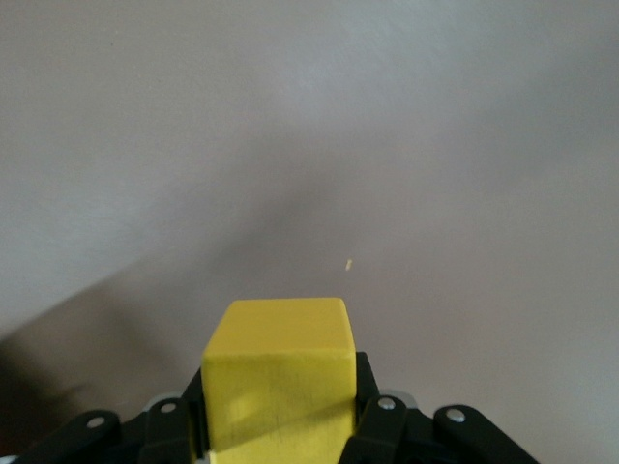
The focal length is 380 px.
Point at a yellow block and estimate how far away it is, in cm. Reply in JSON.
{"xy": [280, 369], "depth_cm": 11.5}
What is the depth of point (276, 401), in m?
0.116
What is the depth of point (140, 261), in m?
0.368
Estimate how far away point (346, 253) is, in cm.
35.2
